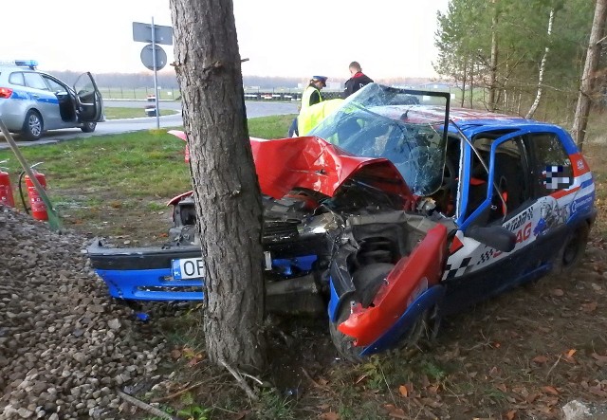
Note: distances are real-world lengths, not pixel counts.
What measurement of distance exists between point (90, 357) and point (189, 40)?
1953mm

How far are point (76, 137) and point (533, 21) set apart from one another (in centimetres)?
1162

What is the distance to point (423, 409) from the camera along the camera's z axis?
2.98 metres

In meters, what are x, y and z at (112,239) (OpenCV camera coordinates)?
(-2.01, 0.31, 5.35)

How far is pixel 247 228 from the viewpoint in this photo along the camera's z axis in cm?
283

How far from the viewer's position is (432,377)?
3.24 m

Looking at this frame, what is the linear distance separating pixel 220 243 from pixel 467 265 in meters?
1.79

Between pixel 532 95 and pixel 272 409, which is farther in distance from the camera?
pixel 532 95

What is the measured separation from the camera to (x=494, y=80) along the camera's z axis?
488 inches

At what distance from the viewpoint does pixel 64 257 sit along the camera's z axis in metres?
4.38

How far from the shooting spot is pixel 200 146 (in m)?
2.66

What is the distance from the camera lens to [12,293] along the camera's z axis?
3.53 metres

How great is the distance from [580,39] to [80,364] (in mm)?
14056

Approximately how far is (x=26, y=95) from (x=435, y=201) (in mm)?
11295

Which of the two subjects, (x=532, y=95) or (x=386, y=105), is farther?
(x=532, y=95)

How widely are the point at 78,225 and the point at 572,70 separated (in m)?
14.6

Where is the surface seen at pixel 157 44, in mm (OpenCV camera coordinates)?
(-3398, -3874, 11867)

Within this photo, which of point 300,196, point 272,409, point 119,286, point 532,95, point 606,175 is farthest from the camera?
point 532,95

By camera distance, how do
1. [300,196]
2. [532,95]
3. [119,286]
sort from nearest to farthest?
[119,286], [300,196], [532,95]

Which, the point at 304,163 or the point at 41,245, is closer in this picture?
the point at 304,163

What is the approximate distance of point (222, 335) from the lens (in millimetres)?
3027

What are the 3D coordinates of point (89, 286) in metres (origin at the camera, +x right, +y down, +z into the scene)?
(-1.58, 0.57, 3.76)

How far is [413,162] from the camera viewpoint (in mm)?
3967
